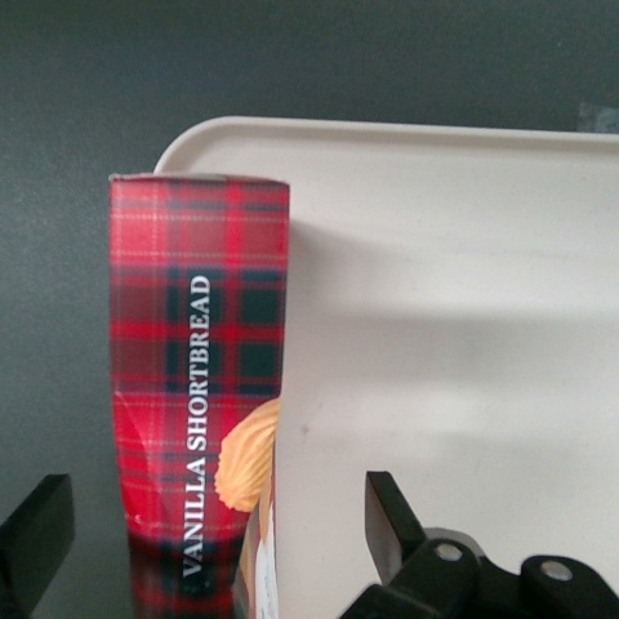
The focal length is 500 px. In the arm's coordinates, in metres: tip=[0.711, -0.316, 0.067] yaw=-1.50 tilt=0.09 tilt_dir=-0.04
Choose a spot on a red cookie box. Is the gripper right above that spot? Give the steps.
Red cookie box: at (200, 387)
Spot straight below the gripper: (215, 476)
Gap right in the picture ≈ 0.000 m
Gap up in the picture ≈ 0.041 m
Picture right, in the arm's axes = (cos(yaw), sin(yaw)) = (cos(-1.50), sin(-1.50)) = (0.071, -0.997)
Picture up, in the arm's axes = (-sin(yaw), cos(yaw)) = (0.997, 0.071)
Move = gap right × picture right + gap up × picture up = 0.000 × (0.071, -0.997) + 0.041 × (0.997, 0.071) = (0.041, 0.003) m
Goal = tip + move = (0.711, -0.316) + (0.041, 0.003) = (0.752, -0.313) m
Distance to move = √(0.041² + 0.003²) = 0.041 m
Lined up (within 0.02 m)? 0.041 ≥ 0.02, so no
